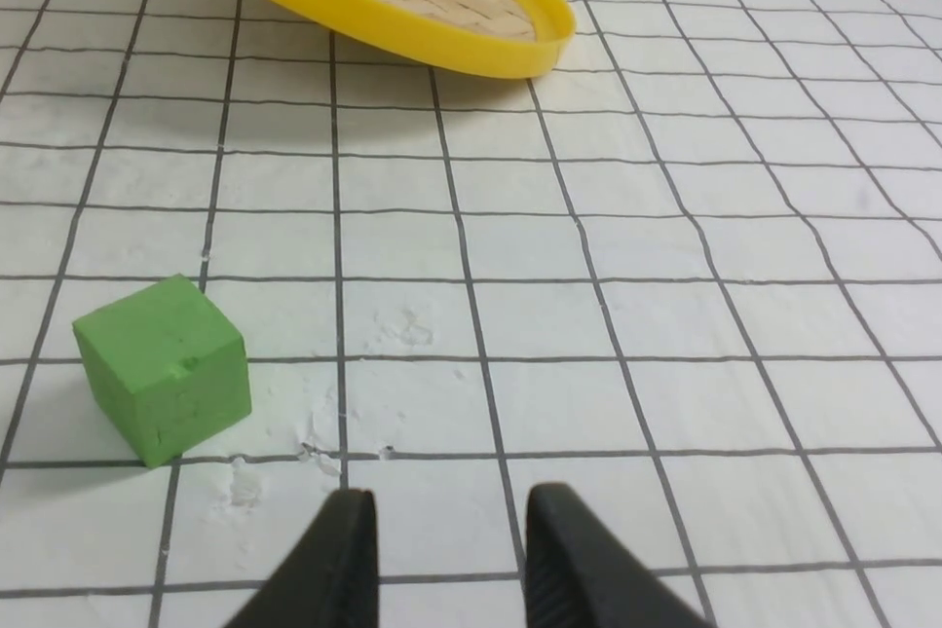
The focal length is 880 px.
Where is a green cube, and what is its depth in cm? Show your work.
Location: (159, 340)
Edges: (127, 297), (208, 437)
Span in the image = √((208 − 127)² + (437 − 297)²) = 162 px
Real span ≈ 4.6 cm
Depth = focal length × real span / span in the image = 880 × 4.6 / 162 = 25.0 cm
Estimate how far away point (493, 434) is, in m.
0.269
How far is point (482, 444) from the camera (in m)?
0.266
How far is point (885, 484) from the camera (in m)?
0.267
